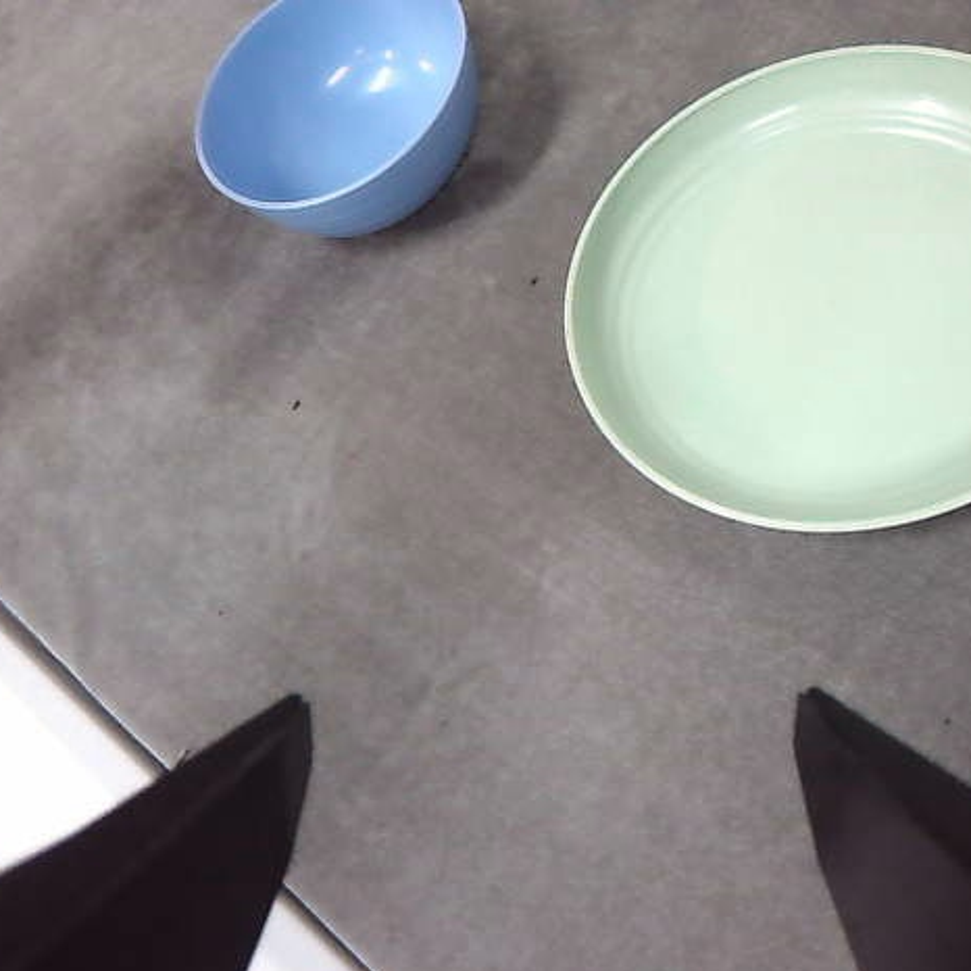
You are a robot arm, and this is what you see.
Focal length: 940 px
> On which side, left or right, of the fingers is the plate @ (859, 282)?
right
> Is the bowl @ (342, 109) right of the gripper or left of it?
left
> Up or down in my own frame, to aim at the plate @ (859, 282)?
up
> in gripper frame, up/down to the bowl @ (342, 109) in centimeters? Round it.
up: 8
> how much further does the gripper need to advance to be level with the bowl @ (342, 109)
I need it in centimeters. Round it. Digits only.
42
